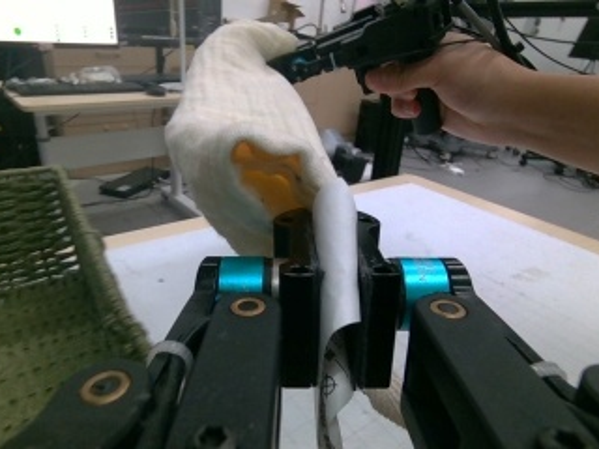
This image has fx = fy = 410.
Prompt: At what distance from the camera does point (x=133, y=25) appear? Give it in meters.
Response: About 1.941 meters

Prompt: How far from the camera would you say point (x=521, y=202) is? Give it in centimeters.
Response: About 273.7 centimeters

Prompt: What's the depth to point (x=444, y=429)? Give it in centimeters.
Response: About 6.6 centimeters

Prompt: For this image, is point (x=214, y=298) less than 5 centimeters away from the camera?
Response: Nope

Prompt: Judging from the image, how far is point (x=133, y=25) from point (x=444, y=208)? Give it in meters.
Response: About 1.897 meters

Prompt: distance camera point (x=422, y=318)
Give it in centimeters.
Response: About 7.1 centimeters

